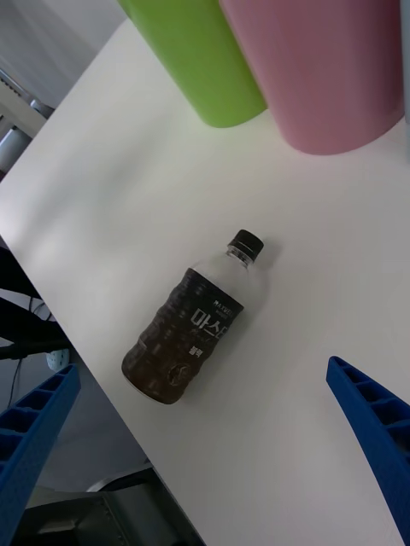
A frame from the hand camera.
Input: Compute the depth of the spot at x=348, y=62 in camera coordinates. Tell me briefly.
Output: Roughly 11 inches from the viewpoint.
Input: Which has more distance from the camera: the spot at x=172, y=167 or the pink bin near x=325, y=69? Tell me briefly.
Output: The spot at x=172, y=167 sits farther back.
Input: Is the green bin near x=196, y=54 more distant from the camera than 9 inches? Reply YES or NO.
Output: YES
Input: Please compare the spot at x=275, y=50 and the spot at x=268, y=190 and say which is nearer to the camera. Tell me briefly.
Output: the spot at x=275, y=50
